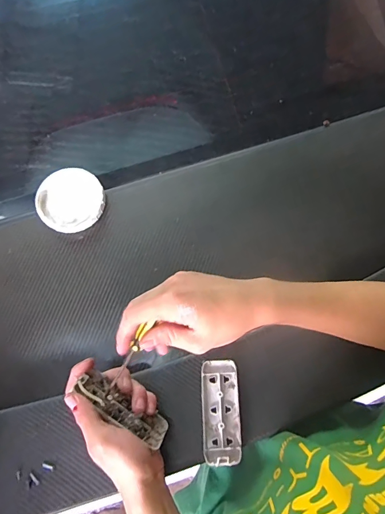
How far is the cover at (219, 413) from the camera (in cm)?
43.1
